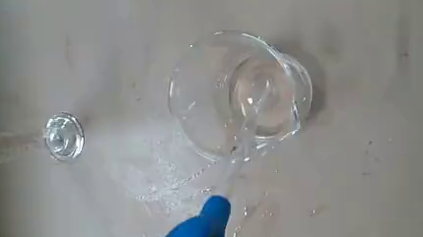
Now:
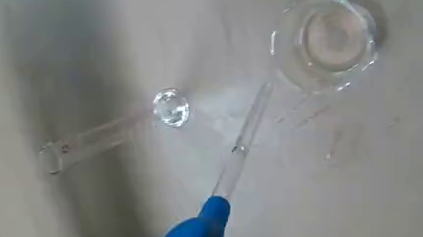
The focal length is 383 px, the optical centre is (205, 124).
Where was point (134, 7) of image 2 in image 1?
[44, 8]
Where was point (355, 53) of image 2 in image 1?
[284, 116]
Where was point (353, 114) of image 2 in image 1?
[271, 189]
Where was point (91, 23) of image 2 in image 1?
out of view
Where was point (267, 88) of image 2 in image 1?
[178, 136]
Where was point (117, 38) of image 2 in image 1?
[18, 41]
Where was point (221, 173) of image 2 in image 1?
[108, 228]
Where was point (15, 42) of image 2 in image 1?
out of view
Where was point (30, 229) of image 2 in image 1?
out of view
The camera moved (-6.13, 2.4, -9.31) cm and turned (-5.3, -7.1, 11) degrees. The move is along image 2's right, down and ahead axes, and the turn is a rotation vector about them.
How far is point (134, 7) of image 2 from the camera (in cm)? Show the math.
In image 1: (44, 8)
Lens distortion: small
Corrected for the turn = (44, 8) rotated by (5.3, 7.1, -11) degrees = (72, 3)
Disparity in x = 72 - 134 = -62 px
Pixels from centre = 72 - 205 = -133 px
Depth = (focal length * move right - pixels from centre * move ahead) / disparity = (383 * (-6.13) - (-133) * (-9.31)) / (-62) = (-2347.79 - 1238.23) / (-62) = -3586.02 / (-62) = 57.8 cm
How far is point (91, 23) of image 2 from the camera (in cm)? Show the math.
In image 1: out of view, so can't triangulate
Estimated depth ~ 61.3 cm
